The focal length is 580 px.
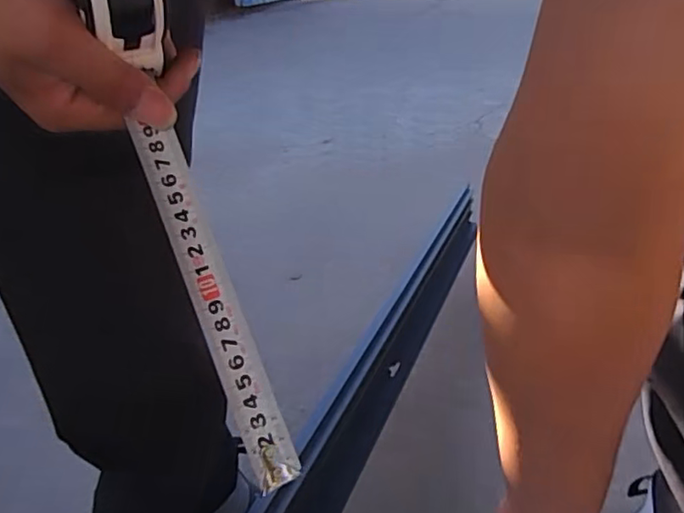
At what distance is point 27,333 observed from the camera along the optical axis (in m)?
0.444

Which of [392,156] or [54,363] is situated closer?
[54,363]

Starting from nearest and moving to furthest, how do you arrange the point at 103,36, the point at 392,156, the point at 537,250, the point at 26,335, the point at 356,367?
the point at 103,36, the point at 537,250, the point at 26,335, the point at 356,367, the point at 392,156

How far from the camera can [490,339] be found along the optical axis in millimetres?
363

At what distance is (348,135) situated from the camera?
7.521ft

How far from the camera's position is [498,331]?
351 mm

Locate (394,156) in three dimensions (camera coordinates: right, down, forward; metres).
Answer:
(0.193, -0.370, 2.152)

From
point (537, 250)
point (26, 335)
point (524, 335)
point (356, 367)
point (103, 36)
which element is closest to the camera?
point (103, 36)

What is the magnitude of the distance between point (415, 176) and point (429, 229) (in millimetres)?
215

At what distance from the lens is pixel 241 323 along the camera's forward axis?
0.965ft

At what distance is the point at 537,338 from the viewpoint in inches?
12.80

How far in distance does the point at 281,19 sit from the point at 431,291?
221.7cm

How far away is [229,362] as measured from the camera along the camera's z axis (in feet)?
0.949

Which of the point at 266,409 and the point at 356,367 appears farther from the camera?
the point at 356,367

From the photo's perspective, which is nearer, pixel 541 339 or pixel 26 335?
pixel 541 339

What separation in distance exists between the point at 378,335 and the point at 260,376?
419 millimetres

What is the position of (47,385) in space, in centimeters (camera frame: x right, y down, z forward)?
(-23.3, 10.2, 46.0)

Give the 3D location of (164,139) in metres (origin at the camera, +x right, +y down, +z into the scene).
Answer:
(-0.094, -0.062, 0.302)

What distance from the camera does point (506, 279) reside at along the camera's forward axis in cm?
32.7

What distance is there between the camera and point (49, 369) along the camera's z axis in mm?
461

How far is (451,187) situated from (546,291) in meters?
1.891

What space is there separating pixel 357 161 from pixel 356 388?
161.7 cm

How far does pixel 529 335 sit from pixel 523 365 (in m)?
0.023
